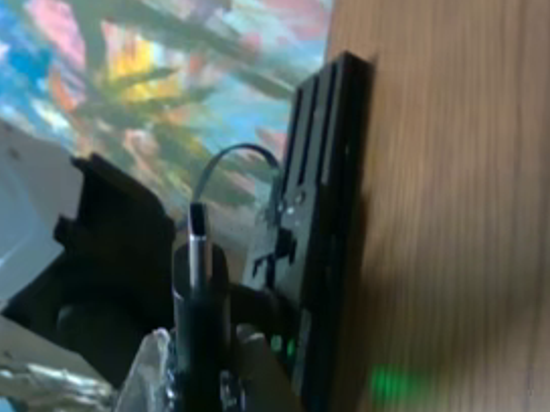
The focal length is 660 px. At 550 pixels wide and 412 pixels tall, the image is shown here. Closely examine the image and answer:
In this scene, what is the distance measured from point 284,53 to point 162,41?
0.20 metres

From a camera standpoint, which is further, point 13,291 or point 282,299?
point 282,299

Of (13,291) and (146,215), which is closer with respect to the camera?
(13,291)

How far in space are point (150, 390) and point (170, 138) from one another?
4.200 ft

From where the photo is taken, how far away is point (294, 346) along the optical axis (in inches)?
14.30

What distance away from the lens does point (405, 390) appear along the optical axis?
315mm

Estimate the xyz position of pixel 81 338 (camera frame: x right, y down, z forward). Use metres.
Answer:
(-0.095, 0.065, 0.317)

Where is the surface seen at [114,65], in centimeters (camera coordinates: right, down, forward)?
(-29.2, -25.3, 114.5)

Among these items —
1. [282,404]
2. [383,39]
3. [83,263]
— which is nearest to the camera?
[282,404]

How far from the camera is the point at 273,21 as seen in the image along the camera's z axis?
0.98 metres

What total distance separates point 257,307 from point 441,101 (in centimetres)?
15.1

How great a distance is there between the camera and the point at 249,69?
3.583ft

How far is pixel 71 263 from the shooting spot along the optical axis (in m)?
0.30

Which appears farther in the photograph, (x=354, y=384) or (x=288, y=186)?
(x=288, y=186)

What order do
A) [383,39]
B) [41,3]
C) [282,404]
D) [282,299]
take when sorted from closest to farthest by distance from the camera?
1. [282,404]
2. [282,299]
3. [383,39]
4. [41,3]

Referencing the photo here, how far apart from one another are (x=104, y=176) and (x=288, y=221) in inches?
5.06

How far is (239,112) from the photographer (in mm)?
1215

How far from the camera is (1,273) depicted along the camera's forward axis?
11.40 inches

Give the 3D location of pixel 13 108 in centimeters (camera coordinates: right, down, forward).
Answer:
(-55.8, -20.6, 132.6)

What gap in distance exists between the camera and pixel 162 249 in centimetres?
32.7

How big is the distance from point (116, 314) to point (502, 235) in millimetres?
181

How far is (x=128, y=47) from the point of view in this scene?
3.580 feet

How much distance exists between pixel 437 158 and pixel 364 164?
0.209 ft
